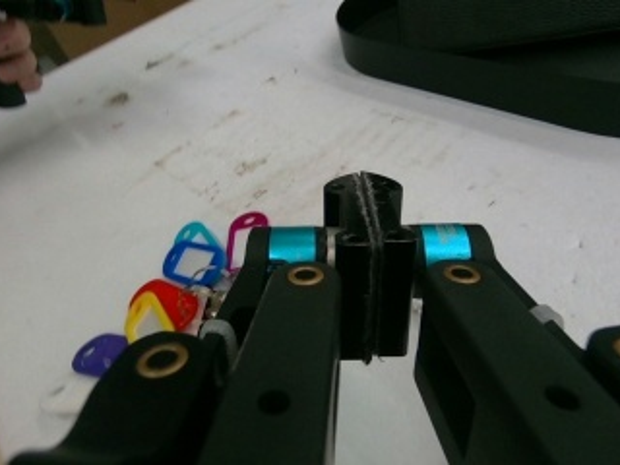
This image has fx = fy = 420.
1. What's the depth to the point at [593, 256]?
approx. 16.7cm
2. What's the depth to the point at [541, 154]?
approx. 21.4cm
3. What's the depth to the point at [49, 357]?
approx. 20.5cm
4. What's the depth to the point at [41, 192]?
approx. 31.7cm
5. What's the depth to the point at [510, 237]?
approx. 18.3cm
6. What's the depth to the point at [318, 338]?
approx. 6.2cm
